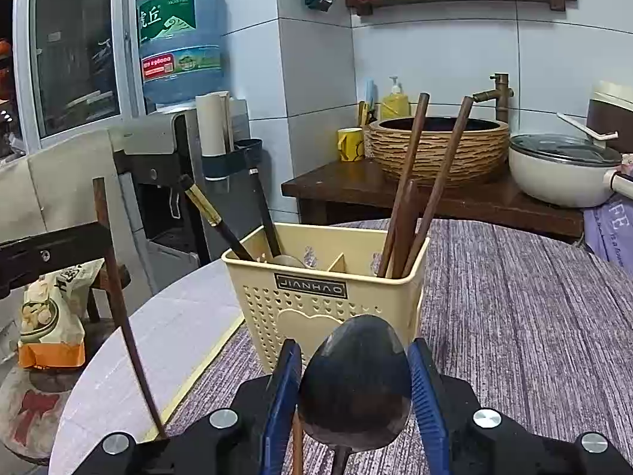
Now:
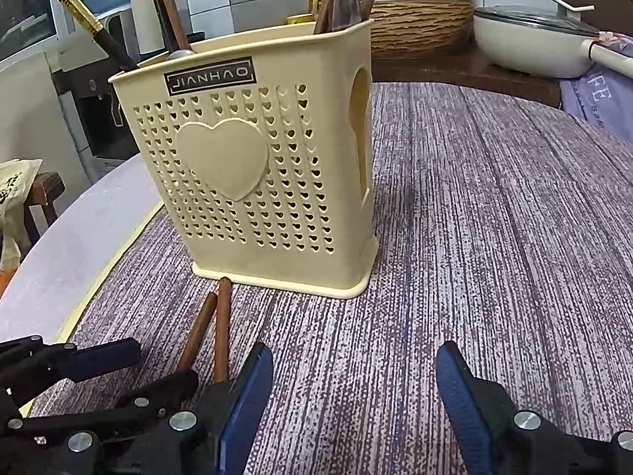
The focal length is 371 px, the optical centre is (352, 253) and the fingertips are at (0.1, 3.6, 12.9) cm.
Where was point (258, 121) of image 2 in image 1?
[344, 321]
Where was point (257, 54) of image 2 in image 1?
[350, 282]
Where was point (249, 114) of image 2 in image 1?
[339, 316]
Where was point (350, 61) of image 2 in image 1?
[414, 292]
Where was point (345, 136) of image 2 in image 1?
[404, 339]
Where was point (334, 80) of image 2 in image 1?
[403, 309]
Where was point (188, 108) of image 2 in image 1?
[291, 300]
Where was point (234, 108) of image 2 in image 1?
[328, 309]
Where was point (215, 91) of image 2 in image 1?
[315, 296]
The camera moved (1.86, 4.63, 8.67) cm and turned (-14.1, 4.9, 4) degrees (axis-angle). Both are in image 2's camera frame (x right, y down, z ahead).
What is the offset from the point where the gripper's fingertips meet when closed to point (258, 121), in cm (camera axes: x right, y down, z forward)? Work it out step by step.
In image 1: (344, 321)
Lens distortion: too large to triangulate
Depth: about 15.9 cm
Right of the camera: about -4.3 cm
Down from the camera: about -6.1 cm
From the fingertips = (right, down, depth) - fingertips = (-4.3, -6.1, 15.9) - (0.1, 3.6, 12.9) = (-4.4, -9.7, 3.0) cm
If I closed now, would that point be between the fingertips? no
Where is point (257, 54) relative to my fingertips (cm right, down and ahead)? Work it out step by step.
In image 1: (350, 282)
Lens distortion: too large to triangulate
Depth: about 13.6 cm
Right of the camera: about -4.0 cm
Down from the camera: about -8.3 cm
From the fingertips = (right, down, depth) - fingertips = (-4.0, -8.3, 13.6) - (0.1, 3.6, 12.9) = (-4.1, -11.9, 0.7) cm
If I closed now, would that point be between the fingertips? no
